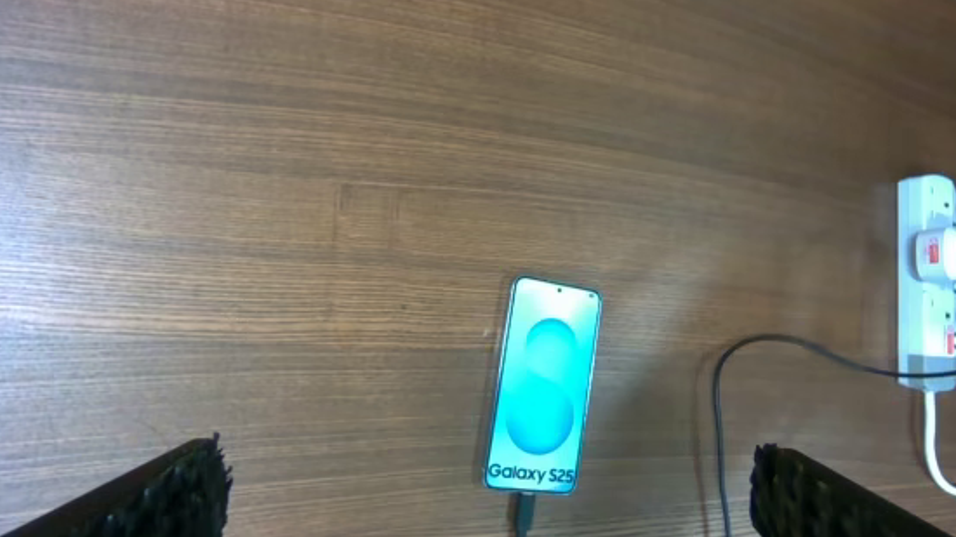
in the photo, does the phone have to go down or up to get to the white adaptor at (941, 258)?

Up

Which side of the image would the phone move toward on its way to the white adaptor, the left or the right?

Right

